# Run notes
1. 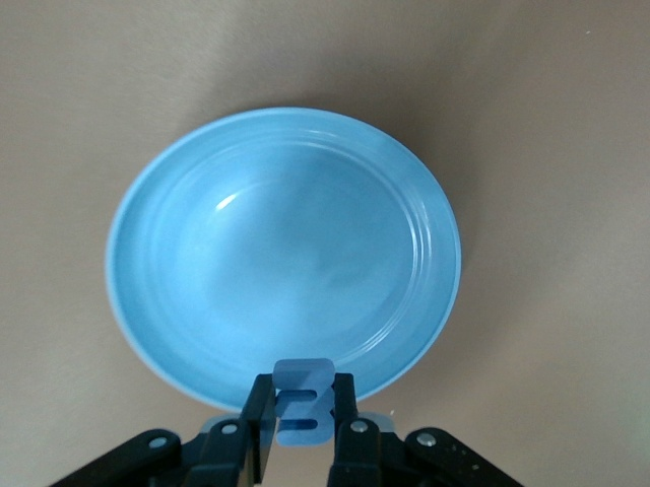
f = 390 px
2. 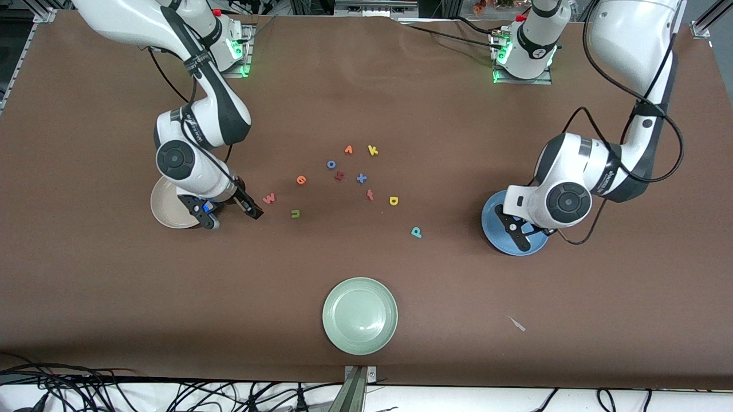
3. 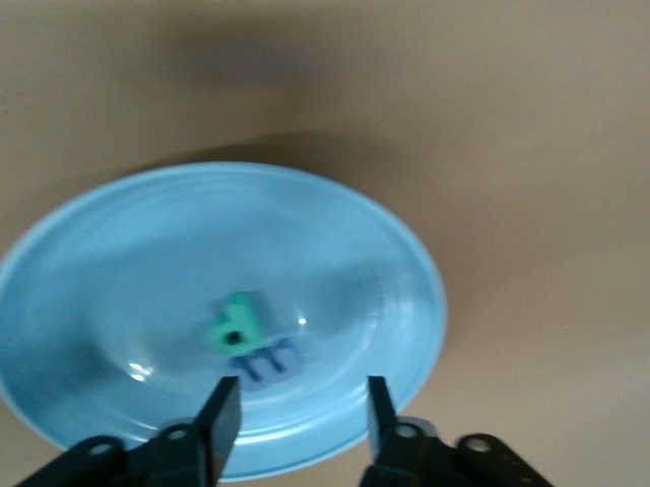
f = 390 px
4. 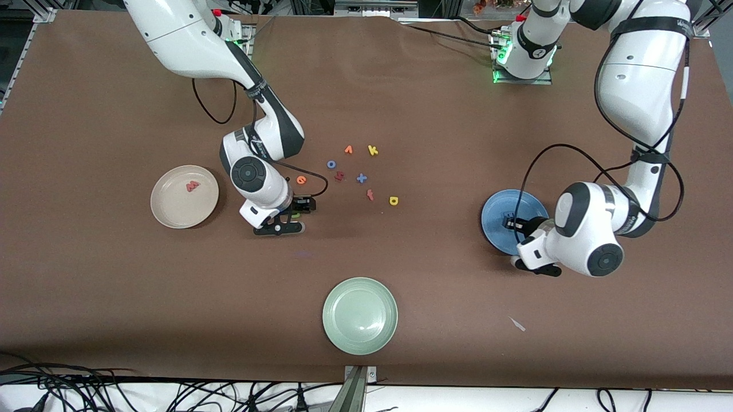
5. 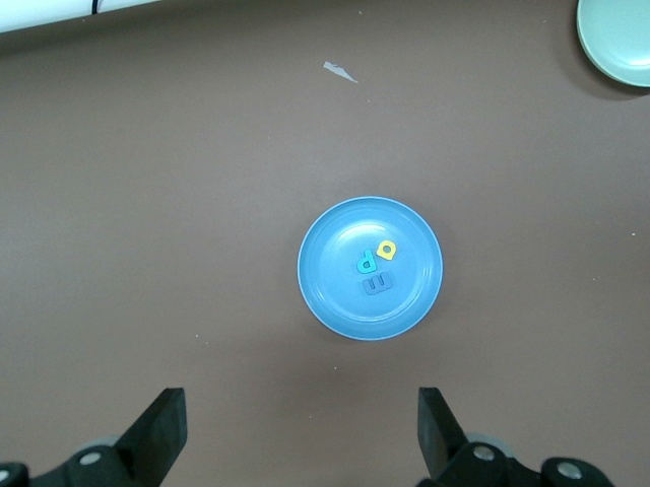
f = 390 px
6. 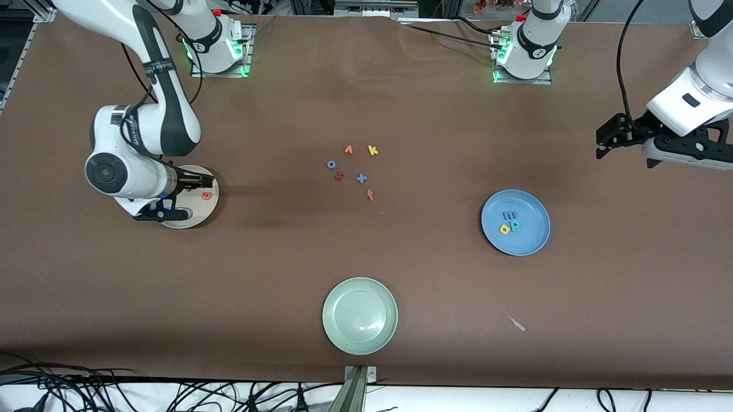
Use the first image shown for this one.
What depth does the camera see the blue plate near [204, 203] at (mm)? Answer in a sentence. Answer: The distance from the camera to the blue plate near [204, 203] is 216 mm.
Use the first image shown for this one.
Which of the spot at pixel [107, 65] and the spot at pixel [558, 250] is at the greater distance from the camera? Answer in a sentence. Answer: Measured from the camera, the farther of the spot at pixel [107, 65] and the spot at pixel [558, 250] is the spot at pixel [558, 250].
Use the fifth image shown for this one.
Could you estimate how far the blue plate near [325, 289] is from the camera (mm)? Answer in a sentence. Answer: The estimated depth of the blue plate near [325, 289] from the camera is 551 mm.
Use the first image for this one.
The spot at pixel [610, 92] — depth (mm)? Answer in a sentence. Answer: The distance between the lens and the spot at pixel [610, 92] is 226 mm.
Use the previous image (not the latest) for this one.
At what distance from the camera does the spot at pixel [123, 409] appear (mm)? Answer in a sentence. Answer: The z-distance from the camera to the spot at pixel [123, 409] is 574 mm.
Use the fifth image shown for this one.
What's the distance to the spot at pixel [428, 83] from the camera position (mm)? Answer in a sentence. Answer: Looking through the camera, the spot at pixel [428, 83] is about 551 mm away.
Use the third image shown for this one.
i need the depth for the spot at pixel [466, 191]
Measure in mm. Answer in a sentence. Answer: The scene depth at the spot at pixel [466, 191] is 188 mm.
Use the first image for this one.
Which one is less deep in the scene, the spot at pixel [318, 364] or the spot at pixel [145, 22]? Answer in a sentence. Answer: Between the spot at pixel [145, 22] and the spot at pixel [318, 364], the nearer to the camera turns out to be the spot at pixel [318, 364].
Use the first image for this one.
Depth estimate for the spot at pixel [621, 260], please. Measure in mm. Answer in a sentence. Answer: The distance between the camera and the spot at pixel [621, 260] comes out to 274 mm.
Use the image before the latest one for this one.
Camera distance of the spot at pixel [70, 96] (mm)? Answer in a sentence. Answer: The spot at pixel [70, 96] lies at roughly 561 mm from the camera.
